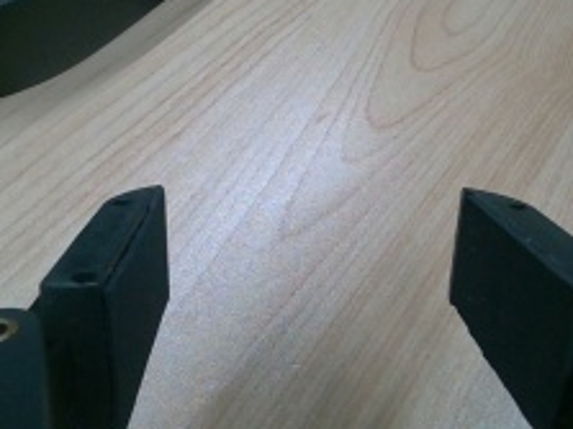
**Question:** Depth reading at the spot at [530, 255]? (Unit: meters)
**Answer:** 0.078m

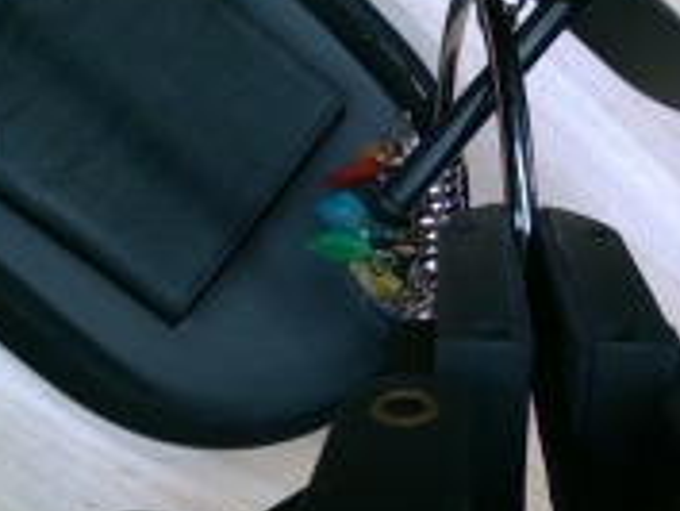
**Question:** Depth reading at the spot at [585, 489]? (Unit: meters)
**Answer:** 0.081m

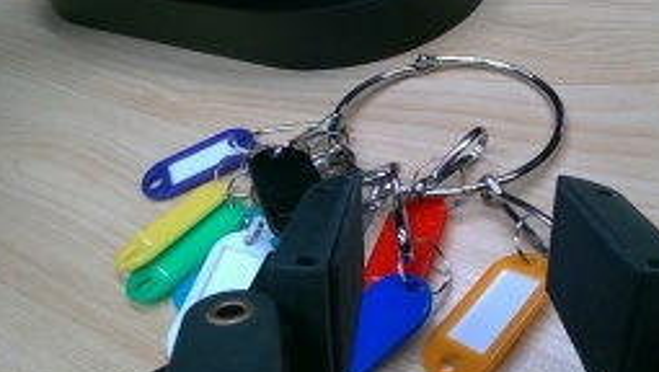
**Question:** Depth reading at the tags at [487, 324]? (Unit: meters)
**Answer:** 0.148m

